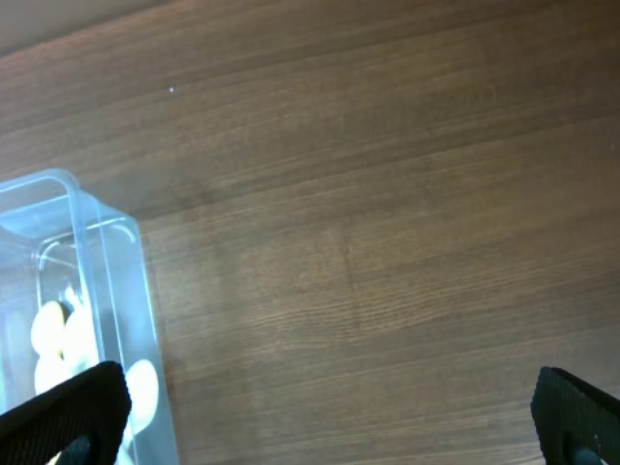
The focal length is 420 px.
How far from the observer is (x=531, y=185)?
351 millimetres

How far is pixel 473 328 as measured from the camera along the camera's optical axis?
336mm

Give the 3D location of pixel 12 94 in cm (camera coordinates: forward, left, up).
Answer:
(45.6, 31.5, 14.6)

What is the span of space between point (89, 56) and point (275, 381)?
0.39 meters

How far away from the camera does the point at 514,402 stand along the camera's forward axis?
0.32 meters

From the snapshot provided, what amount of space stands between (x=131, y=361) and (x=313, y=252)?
18.7 centimetres

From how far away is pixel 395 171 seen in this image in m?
0.37

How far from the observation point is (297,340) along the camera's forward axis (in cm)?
35.8

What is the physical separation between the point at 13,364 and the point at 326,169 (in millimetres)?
338

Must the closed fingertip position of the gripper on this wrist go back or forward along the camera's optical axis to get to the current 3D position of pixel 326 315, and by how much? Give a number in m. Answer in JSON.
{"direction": "forward", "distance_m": 0.263}

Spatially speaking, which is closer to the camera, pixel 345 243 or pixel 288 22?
pixel 345 243

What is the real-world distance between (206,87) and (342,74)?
0.14 m

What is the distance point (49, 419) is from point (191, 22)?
0.45 meters

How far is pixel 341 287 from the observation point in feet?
1.18

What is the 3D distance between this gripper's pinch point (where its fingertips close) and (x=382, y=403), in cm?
26.9

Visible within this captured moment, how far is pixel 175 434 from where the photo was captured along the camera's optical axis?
0.36 metres

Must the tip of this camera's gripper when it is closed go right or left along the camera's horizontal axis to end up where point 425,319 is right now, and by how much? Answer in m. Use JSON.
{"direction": "right", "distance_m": 0.092}

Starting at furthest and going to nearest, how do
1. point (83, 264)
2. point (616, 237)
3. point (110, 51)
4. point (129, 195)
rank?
point (110, 51), point (129, 195), point (616, 237), point (83, 264)

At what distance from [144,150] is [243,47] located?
0.14m

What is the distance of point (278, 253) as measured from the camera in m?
0.38

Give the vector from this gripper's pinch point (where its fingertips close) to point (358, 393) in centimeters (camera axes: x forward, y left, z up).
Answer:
(24.6, -3.6, -9.7)

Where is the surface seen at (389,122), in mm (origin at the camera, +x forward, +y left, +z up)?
(383, -74, 102)

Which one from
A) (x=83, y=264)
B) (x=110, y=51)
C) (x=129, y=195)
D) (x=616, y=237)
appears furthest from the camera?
(x=110, y=51)

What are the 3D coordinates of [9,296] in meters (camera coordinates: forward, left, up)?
(0.408, 0.284, -0.061)

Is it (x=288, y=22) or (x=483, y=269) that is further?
(x=288, y=22)

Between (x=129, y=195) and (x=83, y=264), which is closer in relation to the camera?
(x=83, y=264)

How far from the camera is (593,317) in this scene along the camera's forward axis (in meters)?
0.32
